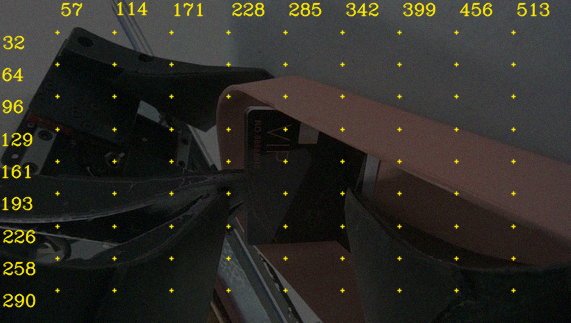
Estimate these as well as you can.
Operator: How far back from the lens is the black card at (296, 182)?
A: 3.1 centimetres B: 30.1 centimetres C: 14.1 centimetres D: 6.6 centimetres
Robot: C
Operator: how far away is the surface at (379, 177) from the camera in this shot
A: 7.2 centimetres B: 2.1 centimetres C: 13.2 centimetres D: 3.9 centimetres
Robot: C
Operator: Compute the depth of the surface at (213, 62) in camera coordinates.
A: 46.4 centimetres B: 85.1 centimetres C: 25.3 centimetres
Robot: C
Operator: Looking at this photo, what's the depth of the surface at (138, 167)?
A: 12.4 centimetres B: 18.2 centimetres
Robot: B
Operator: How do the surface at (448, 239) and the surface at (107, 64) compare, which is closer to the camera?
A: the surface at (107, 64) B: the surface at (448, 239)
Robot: B
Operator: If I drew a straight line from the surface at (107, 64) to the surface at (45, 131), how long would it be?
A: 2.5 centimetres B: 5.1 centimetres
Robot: B
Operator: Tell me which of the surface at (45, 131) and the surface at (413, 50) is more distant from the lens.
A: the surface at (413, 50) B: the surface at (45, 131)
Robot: B
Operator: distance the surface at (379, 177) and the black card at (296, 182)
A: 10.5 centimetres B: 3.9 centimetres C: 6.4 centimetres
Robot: B
